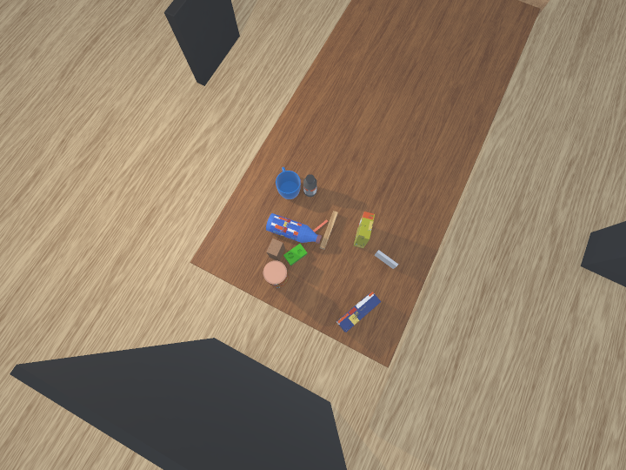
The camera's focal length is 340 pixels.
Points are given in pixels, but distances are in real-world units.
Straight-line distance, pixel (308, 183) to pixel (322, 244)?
21.3 centimetres
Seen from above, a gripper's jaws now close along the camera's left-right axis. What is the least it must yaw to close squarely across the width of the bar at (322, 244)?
19 deg
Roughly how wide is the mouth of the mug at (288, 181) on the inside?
8.0 centimetres
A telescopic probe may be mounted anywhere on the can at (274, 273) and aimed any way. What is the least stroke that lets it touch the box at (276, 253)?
1.6 centimetres
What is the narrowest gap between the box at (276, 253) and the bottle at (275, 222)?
3.1 centimetres
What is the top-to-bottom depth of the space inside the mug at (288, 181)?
6.9 centimetres
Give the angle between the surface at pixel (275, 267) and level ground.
0 deg
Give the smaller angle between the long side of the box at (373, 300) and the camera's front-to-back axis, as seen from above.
50 deg
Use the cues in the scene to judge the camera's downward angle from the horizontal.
75 deg
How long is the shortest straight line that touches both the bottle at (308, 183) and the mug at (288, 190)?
1.0 centimetres
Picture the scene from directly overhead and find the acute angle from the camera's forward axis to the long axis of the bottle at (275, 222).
71 deg
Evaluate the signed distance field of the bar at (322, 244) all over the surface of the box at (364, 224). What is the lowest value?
8.1 centimetres
